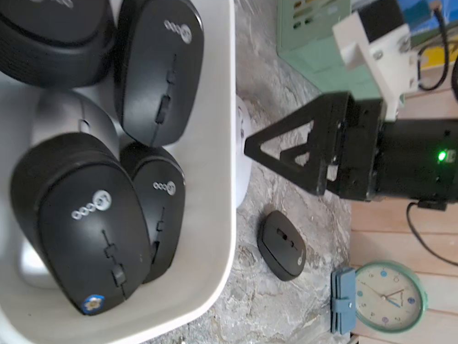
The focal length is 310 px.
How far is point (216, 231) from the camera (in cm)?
22.7
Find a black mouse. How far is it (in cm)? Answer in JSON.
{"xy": [279, 241], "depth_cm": 35.9}
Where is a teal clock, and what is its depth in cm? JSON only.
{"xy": [392, 297], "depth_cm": 56.0}
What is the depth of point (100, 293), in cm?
17.2
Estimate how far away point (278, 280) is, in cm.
40.3
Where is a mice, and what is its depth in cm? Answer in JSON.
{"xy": [160, 35], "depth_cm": 18.1}
